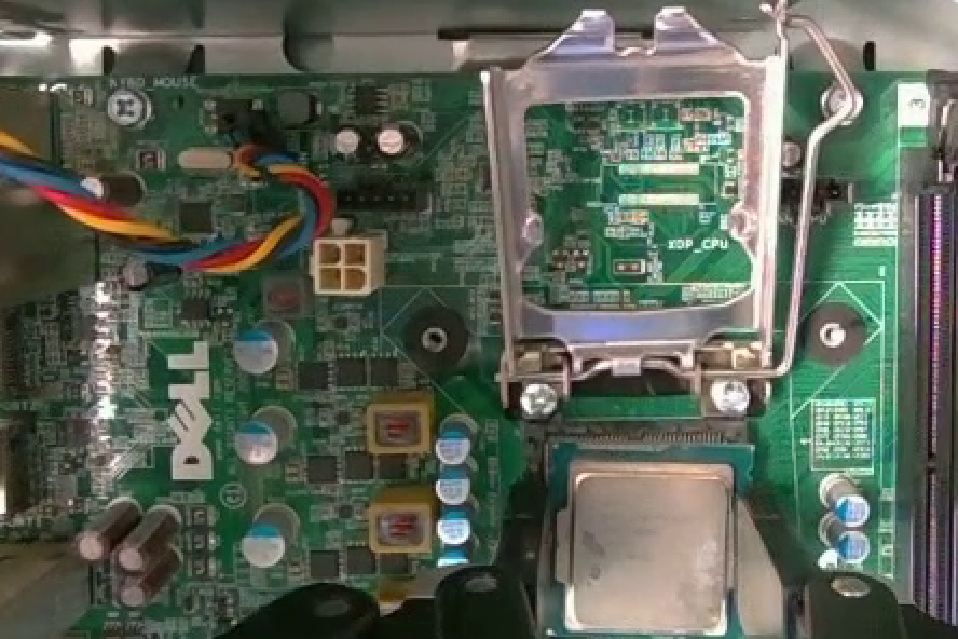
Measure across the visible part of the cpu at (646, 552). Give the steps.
Physical size ≈ 3.4 cm
Opposite edges: (645, 636), (648, 461)
Apparent size = √((648 - 645)² + (636 - 461)²) = 175 px
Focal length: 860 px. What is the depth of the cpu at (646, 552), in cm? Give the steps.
Depth = focal length × physical size / apparent size = 860 × 3.4 / 175 = 16.7 cm
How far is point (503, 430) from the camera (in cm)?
16.0
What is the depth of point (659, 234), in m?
0.159
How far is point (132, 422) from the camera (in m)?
0.159
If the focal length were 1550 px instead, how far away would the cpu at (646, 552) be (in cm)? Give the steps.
Depth = focal length × physical size / apparent size = 1550 × 3.4 / 175 = 30.1 cm
